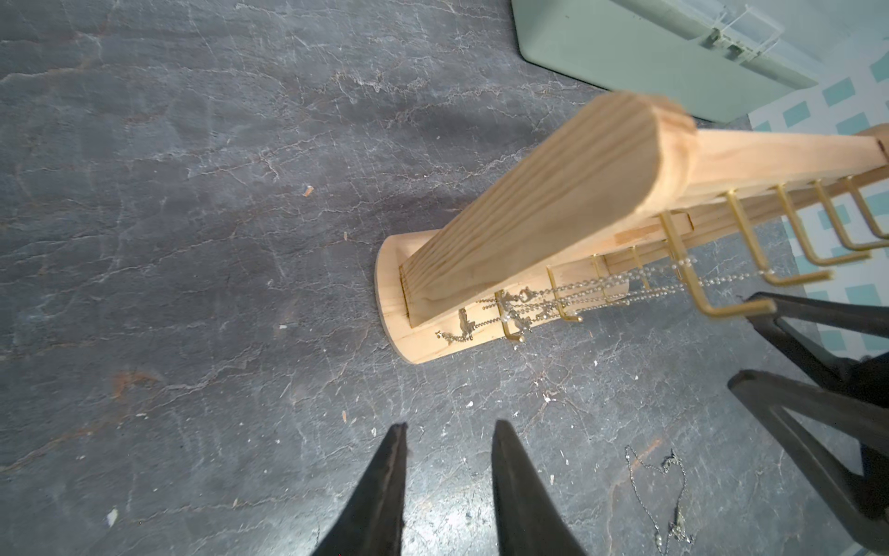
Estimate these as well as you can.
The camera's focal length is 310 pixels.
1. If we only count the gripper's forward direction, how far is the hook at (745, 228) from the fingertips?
33 mm
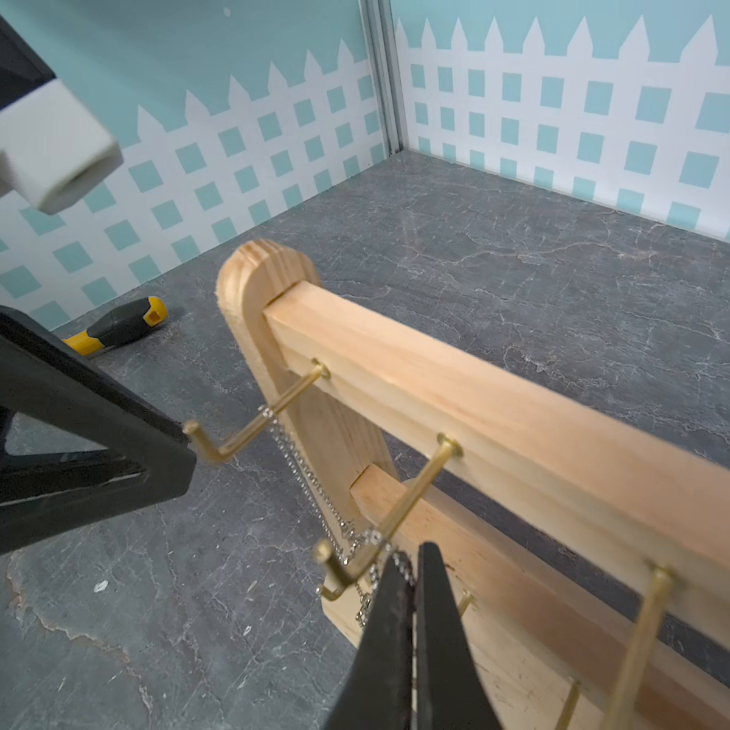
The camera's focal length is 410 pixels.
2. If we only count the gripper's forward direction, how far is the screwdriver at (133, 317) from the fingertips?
327 mm
